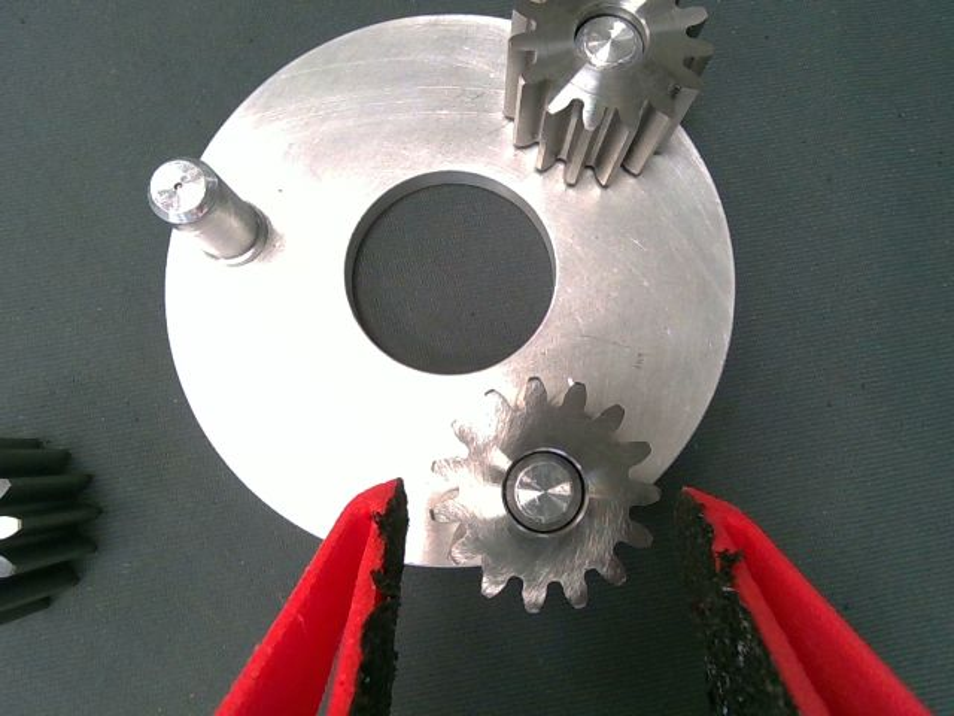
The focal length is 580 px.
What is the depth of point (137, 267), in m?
0.144
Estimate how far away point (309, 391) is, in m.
0.134
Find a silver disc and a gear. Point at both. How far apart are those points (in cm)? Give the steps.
Silver disc: at (389, 112), depth ≈ 14.4 cm
Gear: at (541, 498), depth ≈ 10.2 cm
Offset in the image plane ≈ 9.3 cm
Depth offset = 14.4 - 10.2 = 4.2 cm
Total distance = √(offset in the image plane² + depth offset²) = √(9.3² + 4.2²) = 10.2 cm
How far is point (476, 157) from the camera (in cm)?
14.2
